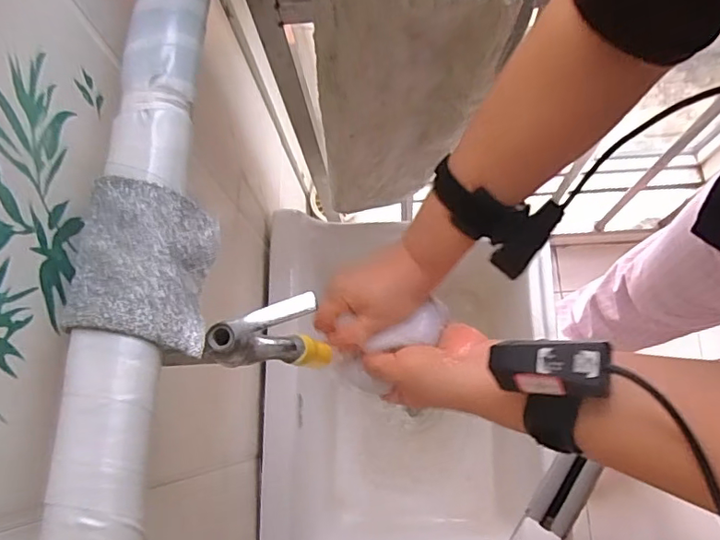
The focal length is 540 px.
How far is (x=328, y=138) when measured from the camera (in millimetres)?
657

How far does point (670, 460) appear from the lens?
298 millimetres

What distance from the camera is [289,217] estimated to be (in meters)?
0.81

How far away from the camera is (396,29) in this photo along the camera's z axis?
0.51 meters

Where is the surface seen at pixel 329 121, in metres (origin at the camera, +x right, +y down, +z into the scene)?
(-0.034, -0.169, 0.629)

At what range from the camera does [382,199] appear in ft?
2.70

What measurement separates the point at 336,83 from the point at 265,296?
33.7cm

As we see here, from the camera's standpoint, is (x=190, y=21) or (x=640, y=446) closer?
(x=640, y=446)

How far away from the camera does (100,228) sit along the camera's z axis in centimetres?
29.7

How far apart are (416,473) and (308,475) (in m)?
0.20

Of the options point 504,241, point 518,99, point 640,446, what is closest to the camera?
point 640,446

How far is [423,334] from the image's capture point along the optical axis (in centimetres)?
43.9

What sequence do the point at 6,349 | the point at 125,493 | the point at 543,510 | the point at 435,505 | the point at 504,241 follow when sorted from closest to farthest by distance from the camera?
the point at 125,493 < the point at 6,349 < the point at 504,241 < the point at 543,510 < the point at 435,505

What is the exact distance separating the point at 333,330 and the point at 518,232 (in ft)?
0.57

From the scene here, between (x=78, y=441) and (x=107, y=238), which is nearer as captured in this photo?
(x=78, y=441)

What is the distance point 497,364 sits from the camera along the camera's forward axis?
0.34 meters

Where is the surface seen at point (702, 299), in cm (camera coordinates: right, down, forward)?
(43.1, 3.8, 66.6)

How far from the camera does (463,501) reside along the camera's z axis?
3.164 feet

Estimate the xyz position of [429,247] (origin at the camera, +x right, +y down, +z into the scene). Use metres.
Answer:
(0.055, -0.018, 0.428)

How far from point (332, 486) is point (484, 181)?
745 mm

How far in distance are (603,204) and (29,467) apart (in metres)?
1.05

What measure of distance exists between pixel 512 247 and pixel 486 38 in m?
0.22

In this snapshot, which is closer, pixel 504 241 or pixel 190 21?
pixel 190 21
